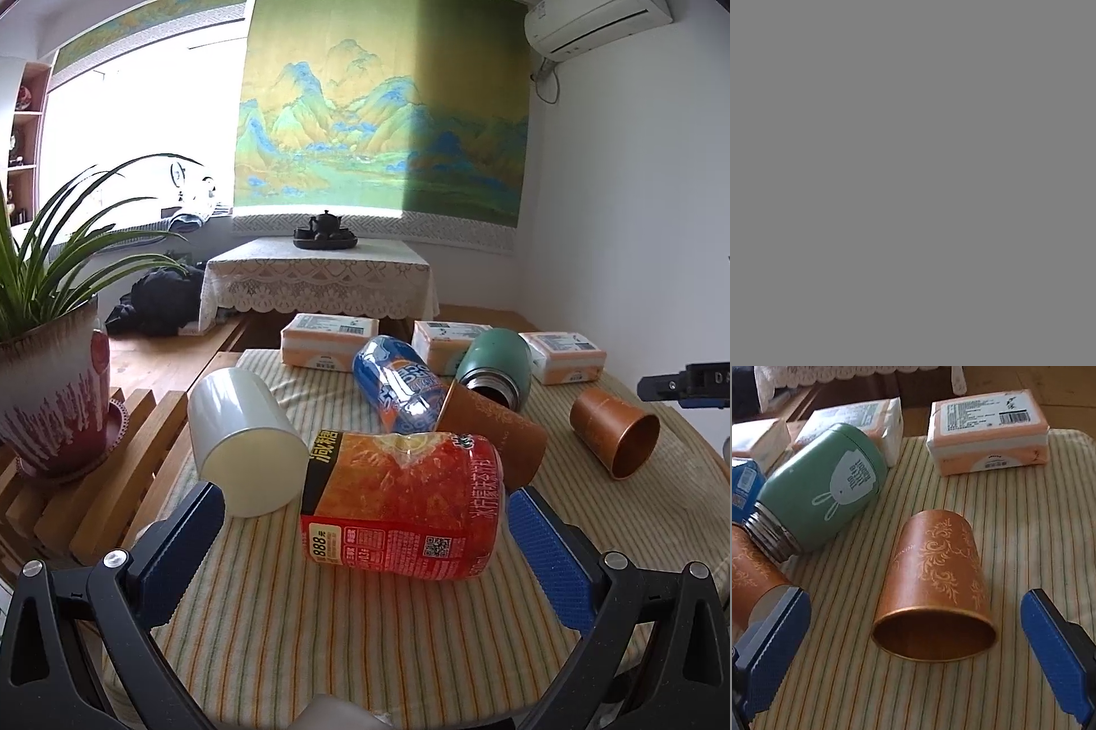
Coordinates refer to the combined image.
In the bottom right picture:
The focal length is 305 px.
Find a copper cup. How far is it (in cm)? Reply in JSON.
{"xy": [935, 586], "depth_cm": 15.3}
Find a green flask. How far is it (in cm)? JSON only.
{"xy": [825, 491], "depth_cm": 22.9}
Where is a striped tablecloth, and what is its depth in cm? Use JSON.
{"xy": [1085, 540], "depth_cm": 22.0}
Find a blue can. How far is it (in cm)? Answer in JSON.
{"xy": [732, 487], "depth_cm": 25.9}
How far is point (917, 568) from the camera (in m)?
0.167
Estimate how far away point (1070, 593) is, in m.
0.196
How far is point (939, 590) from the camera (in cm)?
15.1
